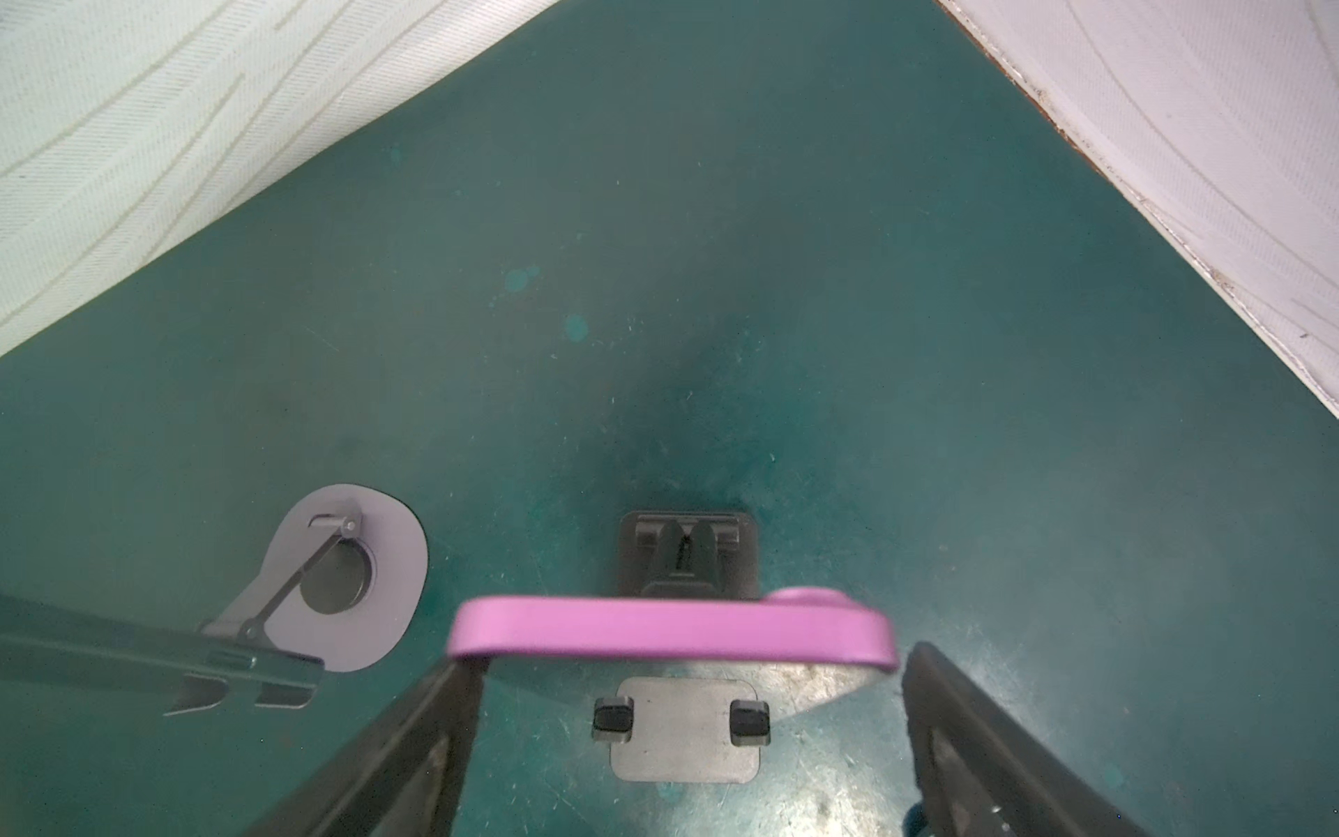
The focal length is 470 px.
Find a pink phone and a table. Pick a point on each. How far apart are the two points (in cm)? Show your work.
Pink phone: pixel (666, 626), depth ≈ 6.7 cm
Table: pixel (652, 290), depth ≈ 26.6 cm
Offset in the image plane ≈ 9.2 cm
Depth offset = 26.6 − 6.7 = 19.9 cm
Total distance = √(offset in the image plane² + depth offset²) = √(9.2² + 19.9²) = 21.9 cm
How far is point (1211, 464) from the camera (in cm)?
24.6
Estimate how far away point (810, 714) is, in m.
0.228
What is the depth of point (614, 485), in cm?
24.8
